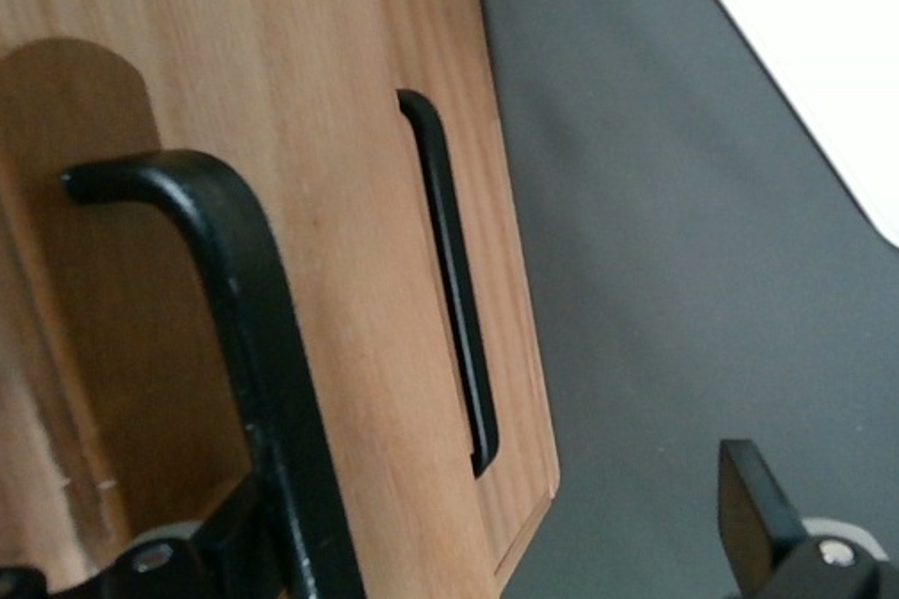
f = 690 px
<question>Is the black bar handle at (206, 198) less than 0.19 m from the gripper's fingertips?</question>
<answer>Yes.</answer>
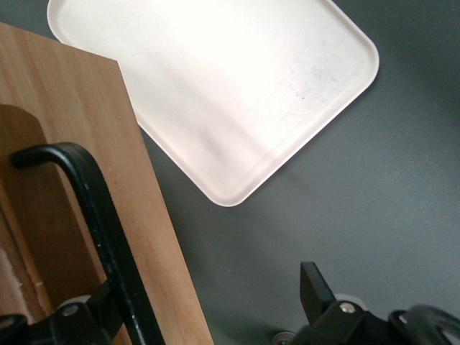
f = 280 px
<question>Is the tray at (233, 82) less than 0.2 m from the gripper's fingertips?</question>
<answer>No.</answer>
